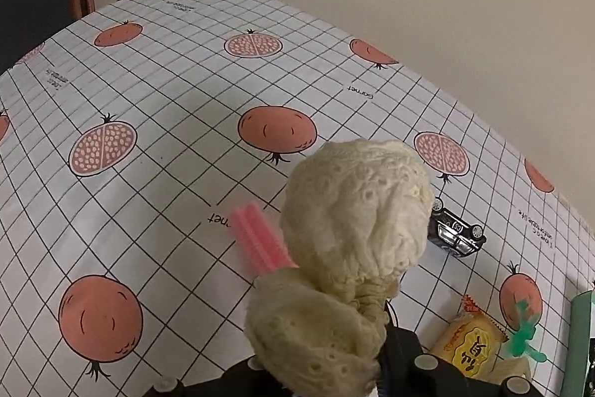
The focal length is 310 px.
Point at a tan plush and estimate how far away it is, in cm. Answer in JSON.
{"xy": [357, 206], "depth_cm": 8.2}
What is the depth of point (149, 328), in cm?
16.5
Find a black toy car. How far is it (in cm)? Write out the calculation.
Pixel: (451, 233)
Opposite edges: (442, 248), (461, 219)
Apparent size = sqrt((461 - 442)^2 + (248 - 219)^2) = 35 px
Actual size ≈ 2.9 cm
Distance = focal length * actual size / apparent size = 310 * 2.9 / 35 = 25.7 cm
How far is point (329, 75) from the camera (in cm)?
32.2
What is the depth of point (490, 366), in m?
0.203
